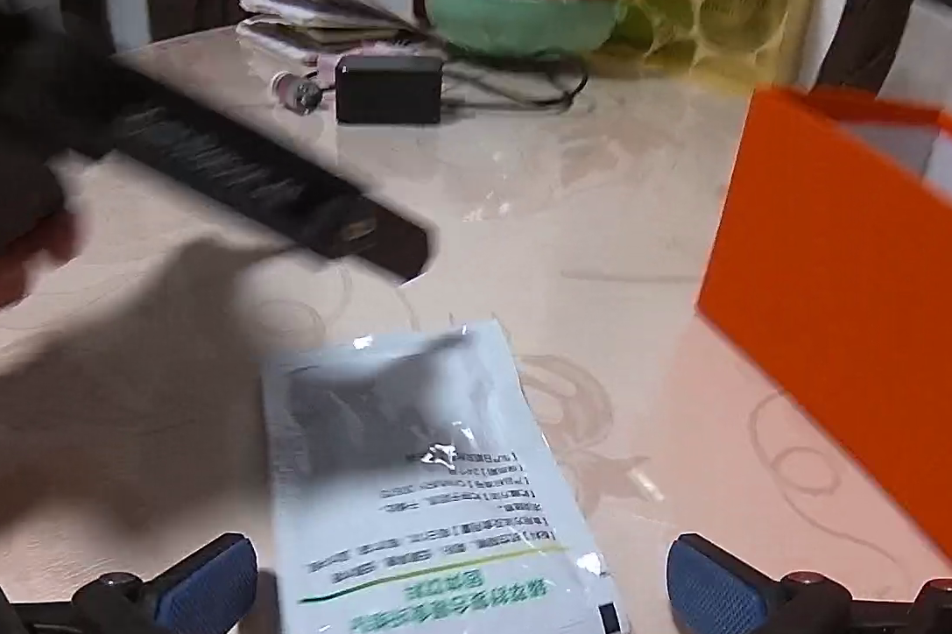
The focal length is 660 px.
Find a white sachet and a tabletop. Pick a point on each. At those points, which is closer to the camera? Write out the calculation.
White sachet: at (426, 508), depth: about 17.9 cm
Tabletop: at (580, 236), depth: about 29.7 cm
Compare the depths: 17.9 < 29.7
Closer: white sachet
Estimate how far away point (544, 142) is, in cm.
38.5
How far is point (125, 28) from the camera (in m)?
1.695
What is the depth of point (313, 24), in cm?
50.1
